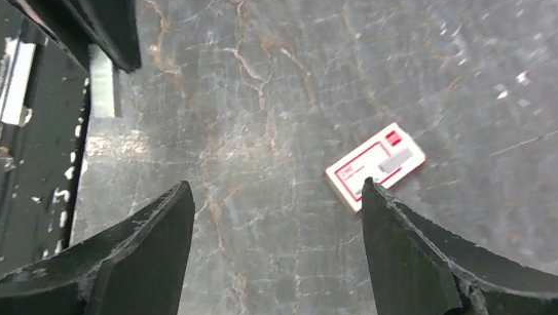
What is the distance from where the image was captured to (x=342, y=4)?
0.379 meters

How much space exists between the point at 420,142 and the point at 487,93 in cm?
7.4

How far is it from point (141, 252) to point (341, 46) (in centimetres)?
30.7

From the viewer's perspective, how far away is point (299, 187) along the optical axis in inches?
13.10

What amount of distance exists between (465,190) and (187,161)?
211 millimetres

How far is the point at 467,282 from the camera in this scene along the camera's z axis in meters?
0.070

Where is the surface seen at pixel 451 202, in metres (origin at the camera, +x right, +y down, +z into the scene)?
(0.130, 0.034, 0.334)

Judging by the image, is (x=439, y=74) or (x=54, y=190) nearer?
(x=54, y=190)

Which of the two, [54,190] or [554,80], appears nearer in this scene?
[54,190]

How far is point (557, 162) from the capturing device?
0.346 m

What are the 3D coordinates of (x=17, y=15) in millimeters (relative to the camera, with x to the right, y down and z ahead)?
(-214, -116, 358)

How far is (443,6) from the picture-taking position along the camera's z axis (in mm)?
383

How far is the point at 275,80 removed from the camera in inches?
14.03

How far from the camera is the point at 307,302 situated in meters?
0.310

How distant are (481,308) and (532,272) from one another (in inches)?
0.92

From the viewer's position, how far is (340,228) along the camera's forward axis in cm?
32.5

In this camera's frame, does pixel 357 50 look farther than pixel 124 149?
Yes

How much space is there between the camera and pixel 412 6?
1.252 feet

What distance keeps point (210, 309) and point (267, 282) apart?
4.3cm

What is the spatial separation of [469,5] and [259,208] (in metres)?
0.257

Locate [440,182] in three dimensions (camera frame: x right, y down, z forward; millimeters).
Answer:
(123, 19, 338)
